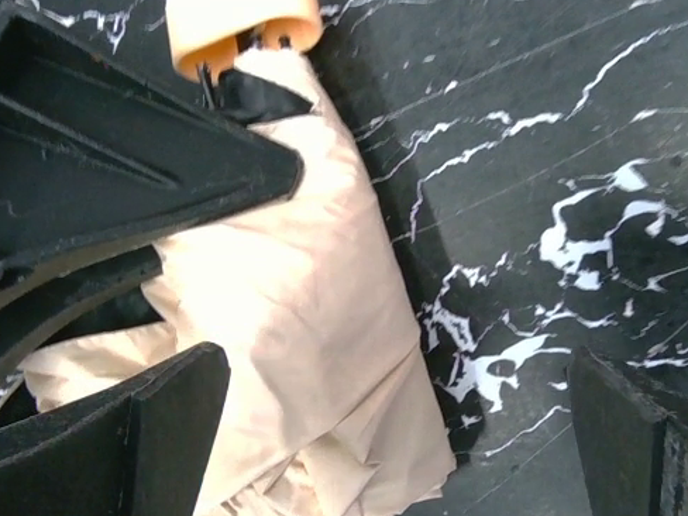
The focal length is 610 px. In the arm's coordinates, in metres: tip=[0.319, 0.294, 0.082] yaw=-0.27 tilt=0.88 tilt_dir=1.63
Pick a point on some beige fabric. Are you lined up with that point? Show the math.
Beige fabric: at (281, 284)
Spot straight below the gripper: (470, 324)
Offset right in the picture ≈ -0.037 m
Offset up in the picture ≈ 0.017 m
Picture right, in the arm's axes = (cos(yaw), sin(yaw)) = (cos(-0.27), sin(-0.27)) = (0.964, -0.267)
Picture up, in the arm's axes = (-sin(yaw), cos(yaw)) = (0.267, 0.964)
Move = offset right × picture right + offset up × picture up = -0.037 × (0.964, -0.267) + 0.017 × (0.267, 0.964) = (-0.031, 0.026) m
Target = tip + move = (0.319, 0.294) + (-0.031, 0.026) = (0.288, 0.320) m
Length of the move = √((-0.031)² + 0.026²) = 0.040 m
Lined up (within 0.02 m)? 0.040 ≥ 0.02, so no
